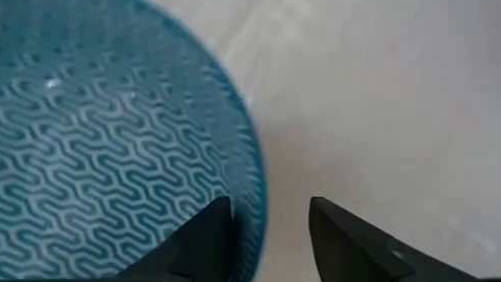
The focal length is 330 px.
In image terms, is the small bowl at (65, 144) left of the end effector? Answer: Yes.
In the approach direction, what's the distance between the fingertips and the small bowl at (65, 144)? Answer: 1.7 centimetres.
